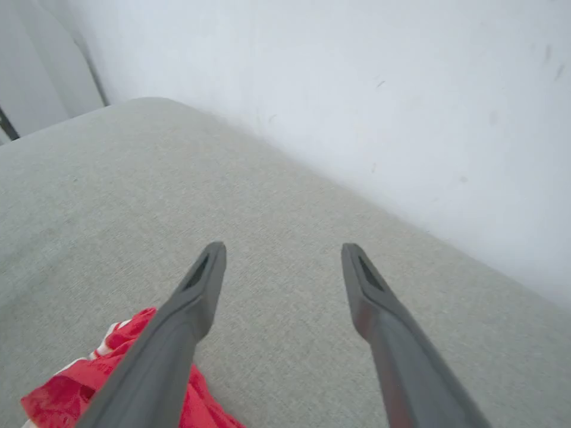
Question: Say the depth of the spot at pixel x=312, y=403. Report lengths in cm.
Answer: Its depth is about 22.9cm.

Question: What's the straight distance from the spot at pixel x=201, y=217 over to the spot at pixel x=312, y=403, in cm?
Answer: Approximately 23.8cm.

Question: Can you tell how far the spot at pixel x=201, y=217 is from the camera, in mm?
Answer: Depth: 369mm.

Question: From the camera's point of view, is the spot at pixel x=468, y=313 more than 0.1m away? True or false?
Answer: true

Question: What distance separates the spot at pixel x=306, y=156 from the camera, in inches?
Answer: Around 23.3in.

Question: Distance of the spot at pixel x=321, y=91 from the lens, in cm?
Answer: Approximately 48.5cm.

